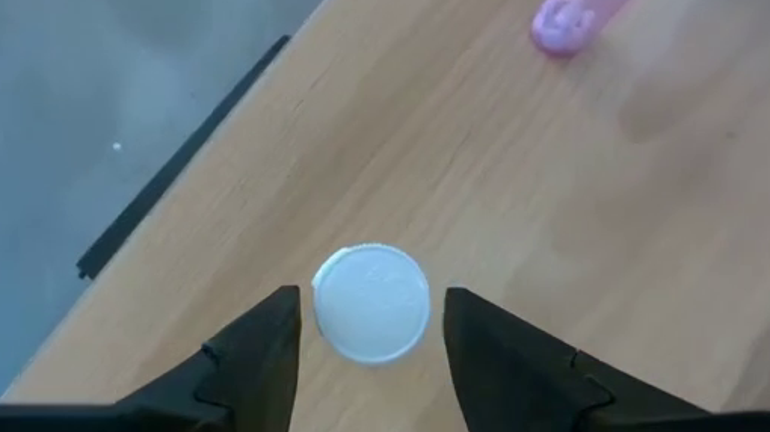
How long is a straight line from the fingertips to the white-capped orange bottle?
0.005 meters.

